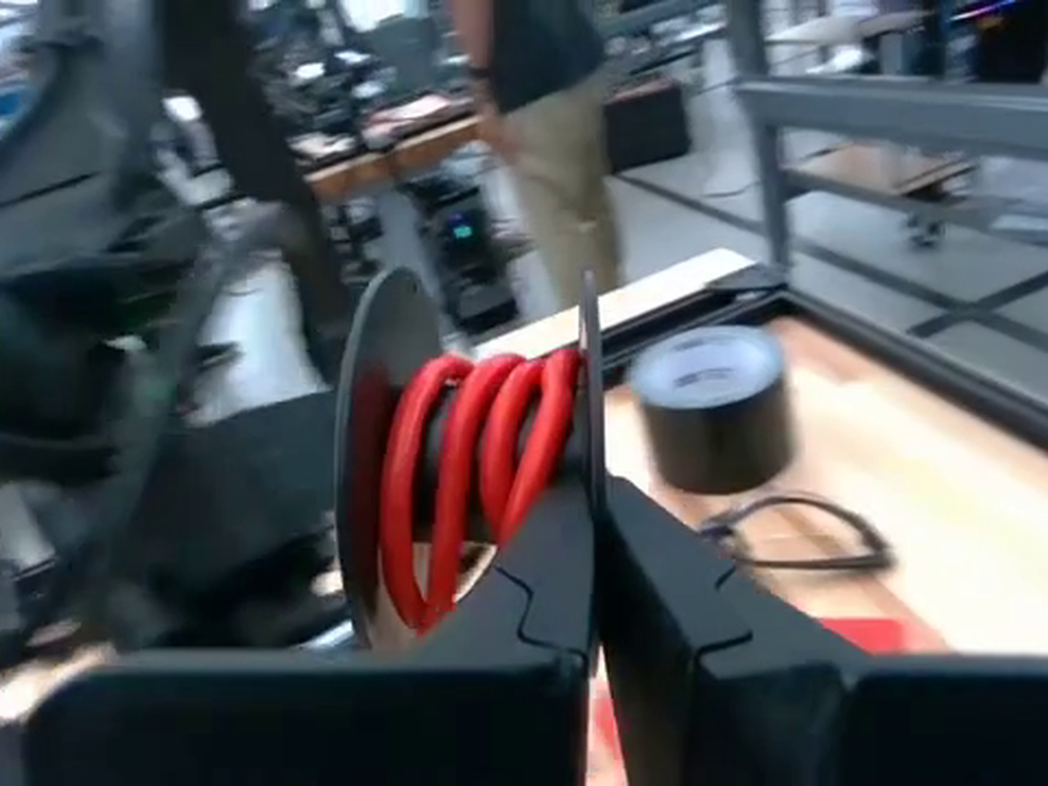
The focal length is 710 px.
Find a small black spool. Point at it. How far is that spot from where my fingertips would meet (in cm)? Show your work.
Where the fingertips would meet: at (592, 507), depth ≈ 10.9 cm
Small black spool: at (708, 385), depth ≈ 46.4 cm
Forward = object depth - fingertip depth = 46.4 - 10.9 = 35.5 cm
Right of the fingertips ≈ 11.1 cm
Down from the fingertips ≈ -2.0 cm
Total distance = √(forward² + right² + down²) = √(35.5² + 11.1² + (-2.0)²) = 37.2 cm
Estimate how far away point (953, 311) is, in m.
1.888
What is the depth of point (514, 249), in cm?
338.0
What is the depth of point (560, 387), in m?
0.109
